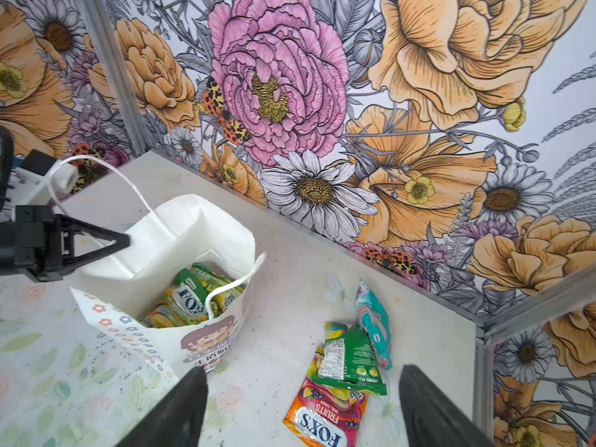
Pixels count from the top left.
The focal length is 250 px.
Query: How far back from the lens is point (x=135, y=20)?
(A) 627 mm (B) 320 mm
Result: A
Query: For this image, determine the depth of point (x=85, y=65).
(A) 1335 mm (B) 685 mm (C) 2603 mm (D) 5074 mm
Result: B
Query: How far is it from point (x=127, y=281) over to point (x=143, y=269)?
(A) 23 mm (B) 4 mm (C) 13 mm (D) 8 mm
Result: A
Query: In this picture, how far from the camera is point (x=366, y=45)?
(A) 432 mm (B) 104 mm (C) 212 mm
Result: A
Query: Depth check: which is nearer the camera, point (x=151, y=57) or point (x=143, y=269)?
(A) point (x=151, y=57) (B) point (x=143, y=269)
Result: B
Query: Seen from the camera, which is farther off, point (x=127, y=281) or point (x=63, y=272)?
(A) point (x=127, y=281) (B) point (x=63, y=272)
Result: A
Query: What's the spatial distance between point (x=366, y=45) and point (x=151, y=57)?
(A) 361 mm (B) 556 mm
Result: B
